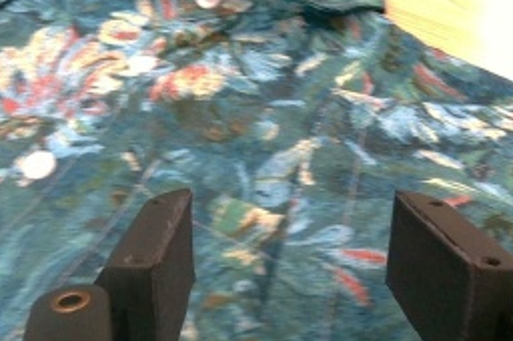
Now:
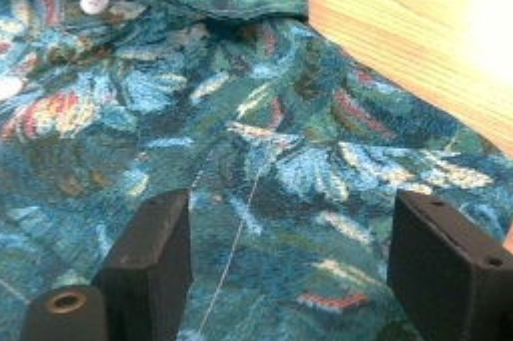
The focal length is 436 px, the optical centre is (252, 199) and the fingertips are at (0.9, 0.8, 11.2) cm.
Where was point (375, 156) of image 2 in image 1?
[454, 112]
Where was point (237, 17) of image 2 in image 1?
[333, 8]
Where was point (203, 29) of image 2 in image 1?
[301, 19]
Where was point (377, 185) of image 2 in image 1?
[459, 131]
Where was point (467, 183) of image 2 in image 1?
out of view
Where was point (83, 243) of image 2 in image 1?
[225, 178]
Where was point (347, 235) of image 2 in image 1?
[443, 164]
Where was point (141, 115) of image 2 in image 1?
[260, 83]
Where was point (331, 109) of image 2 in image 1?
[412, 79]
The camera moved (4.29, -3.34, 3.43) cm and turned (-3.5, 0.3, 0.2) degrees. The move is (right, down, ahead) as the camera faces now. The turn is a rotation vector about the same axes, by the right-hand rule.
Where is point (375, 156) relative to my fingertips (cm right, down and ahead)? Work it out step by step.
Match in image 1: (454, 112)
Lens distortion: small
Corrected for the turn = (454, 112) rotated by (3.5, -0.3, -0.2) degrees = (454, 83)
Disparity in x = 454 - 375 = 79 px
Pixels from centre = 454 - 252 = 202 px
Depth = (focal length * move right - pixels from centre * move ahead) / disparity = (436 * 4.29 - 202 * 3.43) / 79 = (1870.44 - 692.86) / 79 = 1177.58 / 79 = 14.9 cm
Right of the camera = (x - centre x) * depth / focal length = (375 - 252) * 14.9 / 436 = 4.2 cm
Down from the camera = (y - centre y) * depth / focal length = (156 - 199) * 14.9 / 436 = -1.5 cm
Offset = (right, down, depth) - fingertips = (4.2, -1.5, 14.9) - (0.9, 0.8, 11.2) = (3.3, -2.3, 3.7) cm
Between the fingers? no
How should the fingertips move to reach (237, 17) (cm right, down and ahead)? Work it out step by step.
Match in image 1: (333, 8)
Lens distortion: small
Corrected for the turn = (333, 8) rotated by (3.5, -0.3, -0.2) degrees = (332, -25)
Disparity in x = 332 - 237 = 95 px
Pixels from centre = 332 - 252 = 80 px
Depth = (focal length * move right - pixels from centre * move ahead) / disparity = (436 * 4.29 - 80 * 3.43) / 95 = (1870.44 - 274.4) / 95 = 1596.04 / 95 = 16.8 cm
Right of the camera = (x - centre x) * depth / focal length = (237 - 252) * 16.8 / 436 = -0.6 cm
Down from the camera = (y - centre y) * depth / focal length = (17 - 199) * 16.8 / 436 = -7.0 cm
Offset = (right, down, depth) - fingertips = (-0.6, -7.0, 16.8) - (0.9, 0.8, 11.2) = (-1.5, -7.8, 5.6) cm
Between the fingers? no
